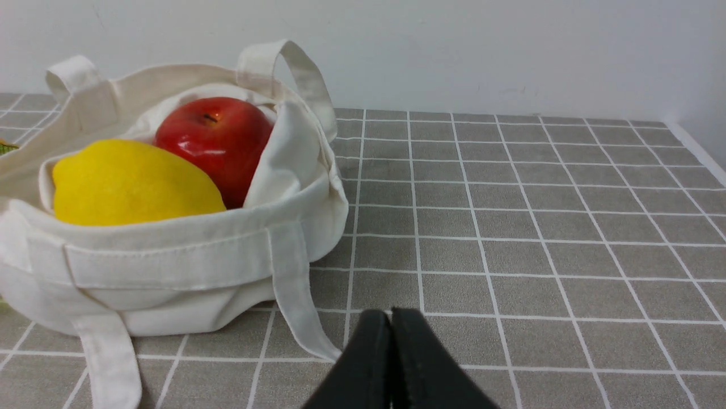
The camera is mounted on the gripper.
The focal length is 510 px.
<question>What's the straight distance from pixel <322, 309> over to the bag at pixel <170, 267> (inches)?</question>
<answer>4.4</answer>
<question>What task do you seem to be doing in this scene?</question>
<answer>I seem to be moving produce into or out of a white cloth bag.</answer>
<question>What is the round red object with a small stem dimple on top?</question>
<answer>It looks like a red apple.</answer>
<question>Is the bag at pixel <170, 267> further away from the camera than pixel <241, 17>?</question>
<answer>nope</answer>
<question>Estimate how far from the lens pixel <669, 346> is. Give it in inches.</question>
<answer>12.8</answer>
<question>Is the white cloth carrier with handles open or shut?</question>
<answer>It is open at the top.</answer>
